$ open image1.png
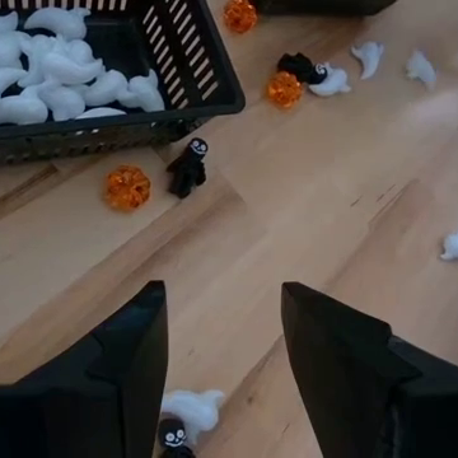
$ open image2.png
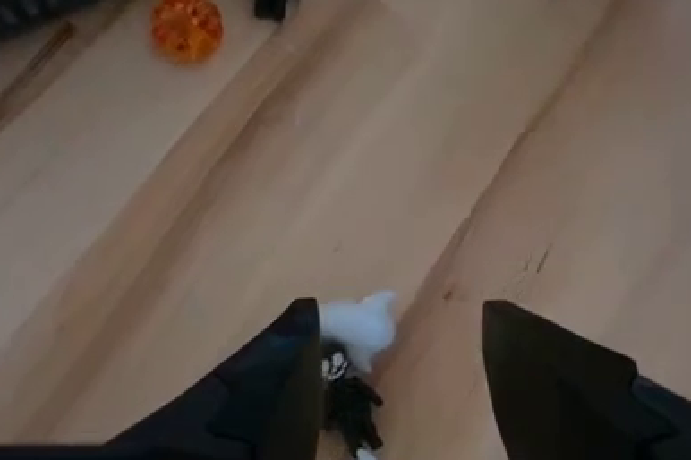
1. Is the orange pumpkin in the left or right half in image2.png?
left
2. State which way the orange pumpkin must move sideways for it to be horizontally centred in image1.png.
right
